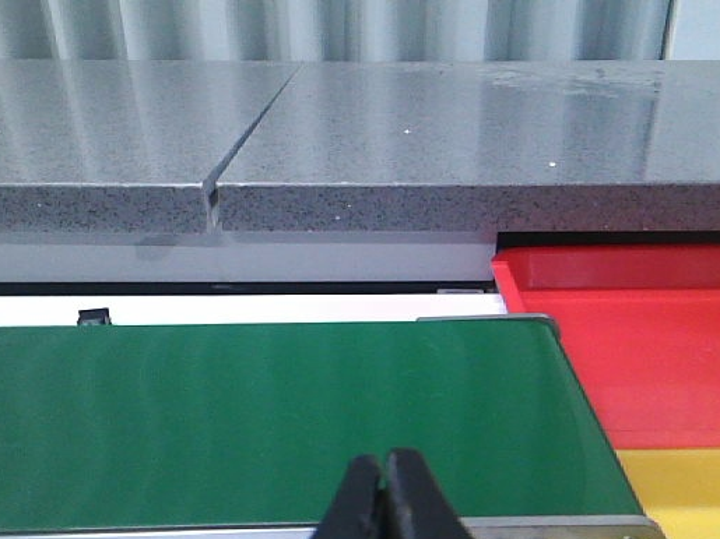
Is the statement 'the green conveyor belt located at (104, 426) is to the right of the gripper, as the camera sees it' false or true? false
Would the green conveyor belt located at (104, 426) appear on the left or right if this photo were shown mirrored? right
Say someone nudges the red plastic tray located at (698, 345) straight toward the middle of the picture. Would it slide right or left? left
